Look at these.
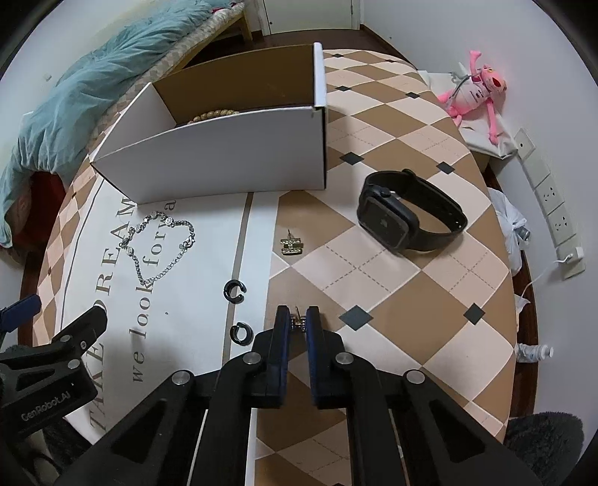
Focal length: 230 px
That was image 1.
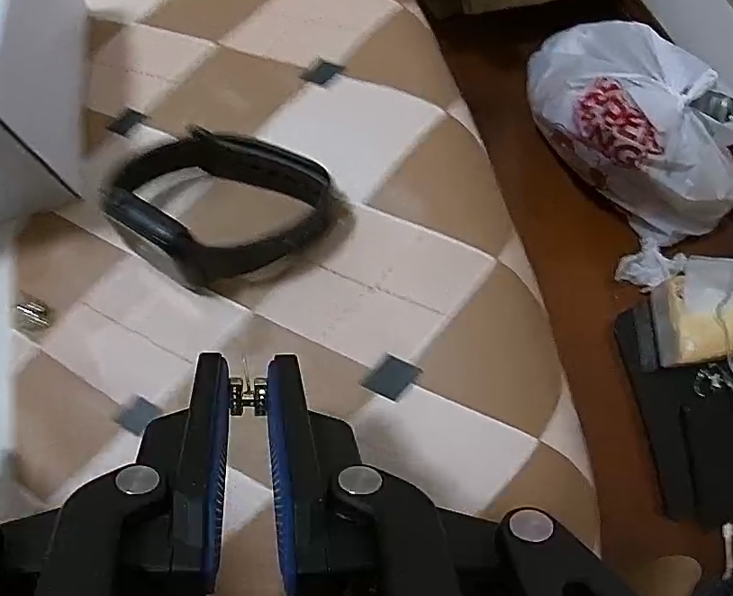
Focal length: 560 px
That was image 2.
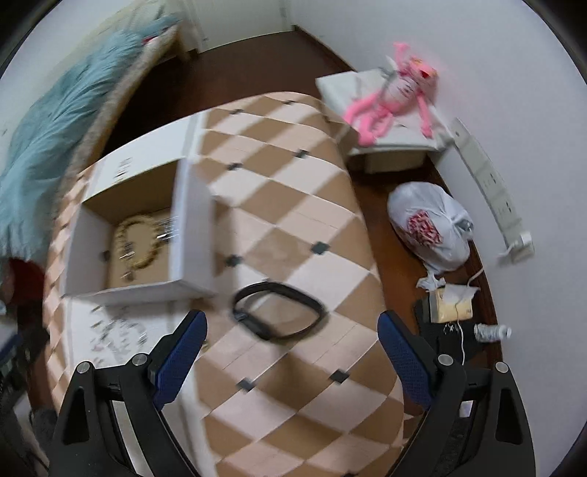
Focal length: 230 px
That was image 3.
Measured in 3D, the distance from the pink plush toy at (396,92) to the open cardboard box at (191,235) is 73.2 cm.
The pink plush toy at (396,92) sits 52.9 cm from the camera.
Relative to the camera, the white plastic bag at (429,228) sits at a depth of 47.9 cm.
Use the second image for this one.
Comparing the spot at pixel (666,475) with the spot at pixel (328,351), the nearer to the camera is the spot at pixel (328,351).
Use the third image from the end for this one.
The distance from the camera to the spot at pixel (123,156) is 11.7 cm.
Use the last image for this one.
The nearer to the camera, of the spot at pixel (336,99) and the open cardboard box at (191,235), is the open cardboard box at (191,235).
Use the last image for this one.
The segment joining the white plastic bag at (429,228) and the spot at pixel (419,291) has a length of 22.5 cm.
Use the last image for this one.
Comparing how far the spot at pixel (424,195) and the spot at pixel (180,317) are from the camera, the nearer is the spot at pixel (180,317).
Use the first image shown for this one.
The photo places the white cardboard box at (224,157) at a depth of 13.1 cm.
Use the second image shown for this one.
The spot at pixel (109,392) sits 17.5 cm from the camera.
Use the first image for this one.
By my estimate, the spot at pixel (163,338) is 13.5 cm from the camera.
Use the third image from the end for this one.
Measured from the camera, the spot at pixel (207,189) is 16.4 cm away.
